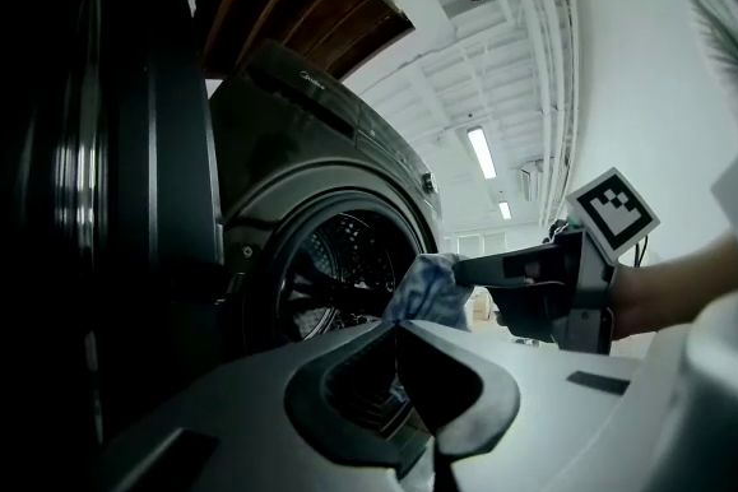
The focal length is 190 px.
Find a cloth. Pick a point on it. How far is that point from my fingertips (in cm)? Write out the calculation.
Where the fingertips would meet: at (404, 317), depth ≈ 11.0 cm
Cloth: at (430, 289), depth ≈ 19.6 cm
Forward = object depth - fingertip depth = 19.6 - 11.0 = 8.6 cm
Right of the fingertips ≈ 3.3 cm
Down from the fingertips ≈ 1.1 cm
Total distance = √(forward² + right² + down²) = √(8.6² + 3.3² + 1.1²) = 9.3 cm
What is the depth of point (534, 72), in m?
1.38
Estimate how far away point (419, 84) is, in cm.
166.0
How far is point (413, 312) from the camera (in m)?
0.20
